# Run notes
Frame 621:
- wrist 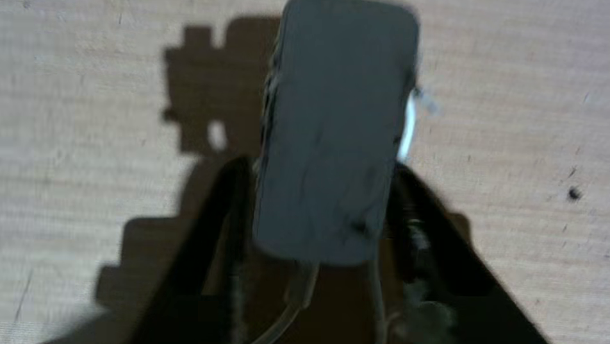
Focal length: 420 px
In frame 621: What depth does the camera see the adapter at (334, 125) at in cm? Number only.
9.3
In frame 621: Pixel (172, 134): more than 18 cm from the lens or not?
nope
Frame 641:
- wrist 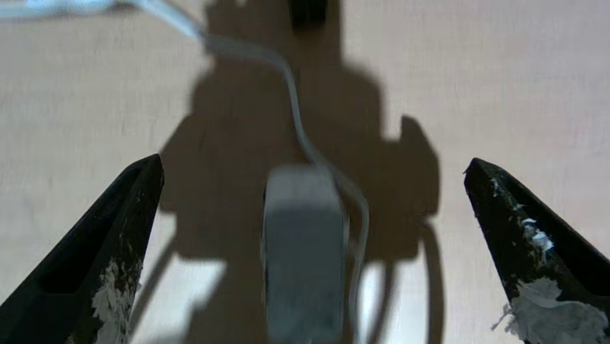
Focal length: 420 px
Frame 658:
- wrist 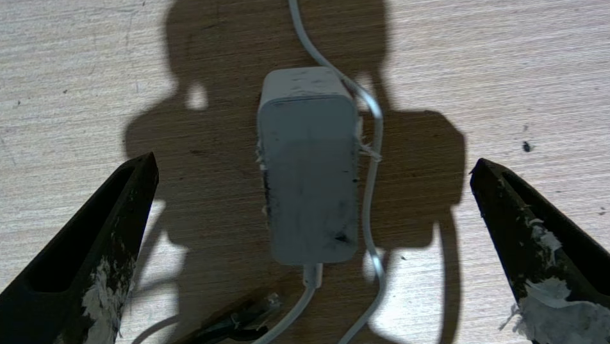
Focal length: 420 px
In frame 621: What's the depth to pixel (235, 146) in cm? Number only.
13.7
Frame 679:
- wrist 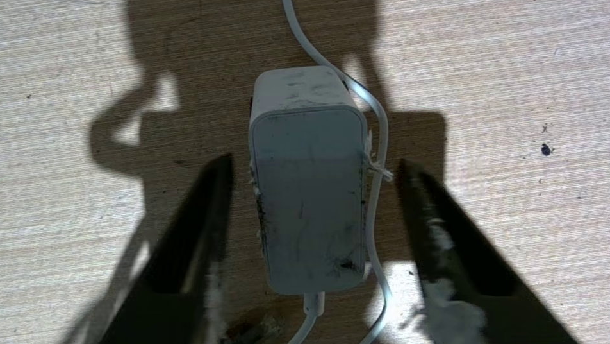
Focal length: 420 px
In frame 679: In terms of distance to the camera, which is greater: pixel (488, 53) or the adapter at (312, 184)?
pixel (488, 53)
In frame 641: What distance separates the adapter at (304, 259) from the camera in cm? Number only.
14.2
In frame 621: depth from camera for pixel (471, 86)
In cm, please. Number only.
15.3
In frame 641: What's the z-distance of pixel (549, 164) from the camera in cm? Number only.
21.3
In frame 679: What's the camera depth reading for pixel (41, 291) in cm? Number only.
15.9
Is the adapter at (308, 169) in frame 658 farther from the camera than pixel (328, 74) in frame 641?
nope
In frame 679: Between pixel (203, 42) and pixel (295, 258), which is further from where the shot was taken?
pixel (203, 42)
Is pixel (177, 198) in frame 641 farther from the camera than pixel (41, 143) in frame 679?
yep
